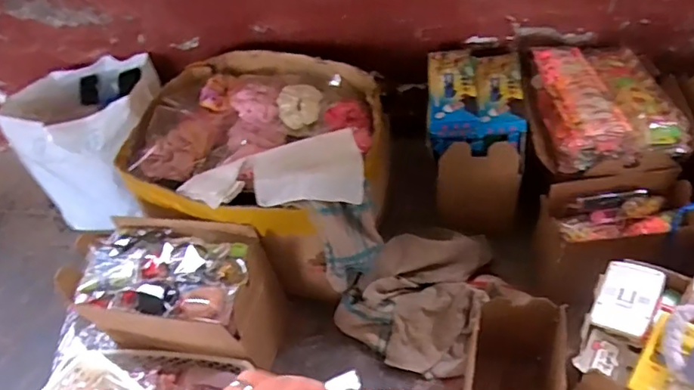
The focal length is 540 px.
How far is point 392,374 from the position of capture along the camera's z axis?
81.2 centimetres

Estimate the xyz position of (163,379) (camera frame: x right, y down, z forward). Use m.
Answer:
(-0.253, 0.254, 0.741)

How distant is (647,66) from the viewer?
878mm

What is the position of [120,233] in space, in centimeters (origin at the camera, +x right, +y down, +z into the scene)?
(-32.6, 5.6, 77.2)

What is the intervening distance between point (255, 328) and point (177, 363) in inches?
5.05

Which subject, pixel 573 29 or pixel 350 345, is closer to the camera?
pixel 350 345

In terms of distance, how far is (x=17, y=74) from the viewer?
1110 mm

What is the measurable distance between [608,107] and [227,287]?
0.600 m

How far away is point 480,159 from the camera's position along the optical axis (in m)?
0.837

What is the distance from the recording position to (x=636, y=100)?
0.802 meters

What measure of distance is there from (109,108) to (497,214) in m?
0.684

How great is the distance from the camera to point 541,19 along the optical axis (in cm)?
92.2

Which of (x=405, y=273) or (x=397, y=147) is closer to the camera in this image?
(x=405, y=273)

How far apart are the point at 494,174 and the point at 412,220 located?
0.938 feet

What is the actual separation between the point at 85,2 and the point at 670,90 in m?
0.987

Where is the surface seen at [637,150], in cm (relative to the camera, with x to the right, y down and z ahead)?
(41.7, -6.4, 77.1)

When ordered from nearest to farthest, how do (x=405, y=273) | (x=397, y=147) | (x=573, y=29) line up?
(x=405, y=273)
(x=573, y=29)
(x=397, y=147)

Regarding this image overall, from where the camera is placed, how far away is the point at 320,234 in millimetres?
724

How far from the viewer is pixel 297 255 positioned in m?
0.789

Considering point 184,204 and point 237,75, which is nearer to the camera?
point 184,204

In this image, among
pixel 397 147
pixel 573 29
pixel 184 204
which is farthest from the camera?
pixel 397 147

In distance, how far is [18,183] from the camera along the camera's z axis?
3.904 feet

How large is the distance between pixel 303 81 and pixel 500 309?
489 millimetres
